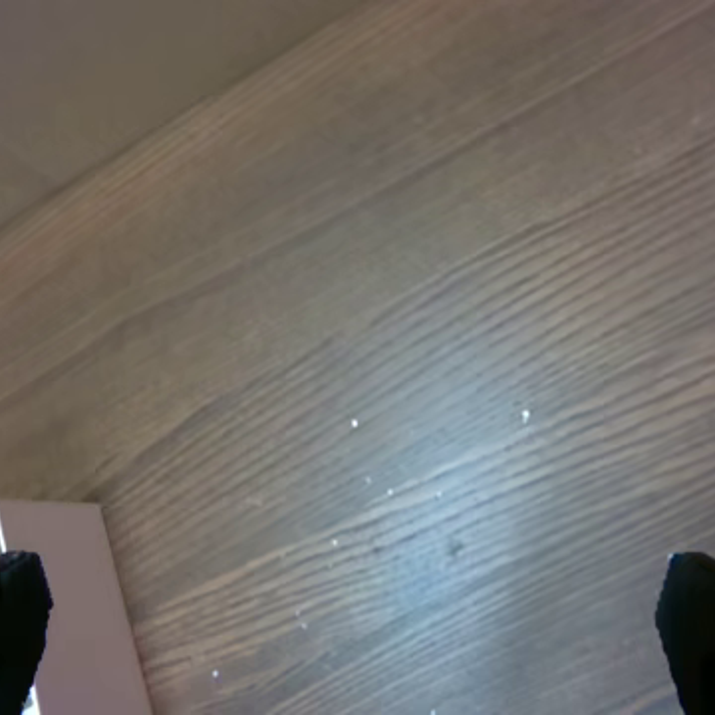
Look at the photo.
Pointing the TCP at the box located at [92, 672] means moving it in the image down.
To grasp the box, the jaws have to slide left.
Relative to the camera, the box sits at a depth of 0.403 meters.
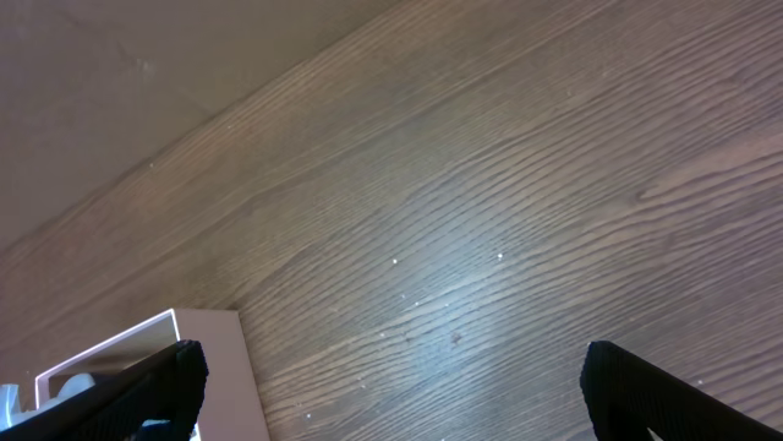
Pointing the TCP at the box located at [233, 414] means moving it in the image down.
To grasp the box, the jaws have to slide left.
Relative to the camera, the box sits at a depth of 0.403 meters.
